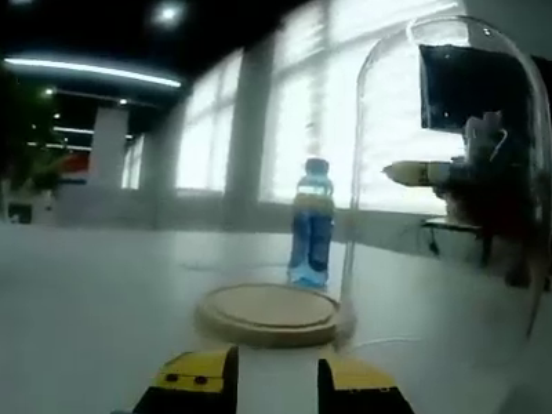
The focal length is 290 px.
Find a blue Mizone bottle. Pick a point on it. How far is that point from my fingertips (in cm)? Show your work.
Where the fingertips would meet: pixel (283, 341), depth ≈ 12.4 cm
Blue Mizone bottle: pixel (313, 202), depth ≈ 46.7 cm
Forward = object depth − fingertip depth = 46.7 − 12.4 = 34.3 cm
Right of the fingertips ≈ 4.1 cm
Down from the fingertips ≈ -9.3 cm
Total distance = √(forward² + right² + down²) = √(34.3² + 4.1² + (-9.3)²) = 35.8 cm
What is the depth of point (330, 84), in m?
1.975
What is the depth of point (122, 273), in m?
0.465
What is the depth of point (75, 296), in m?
0.314
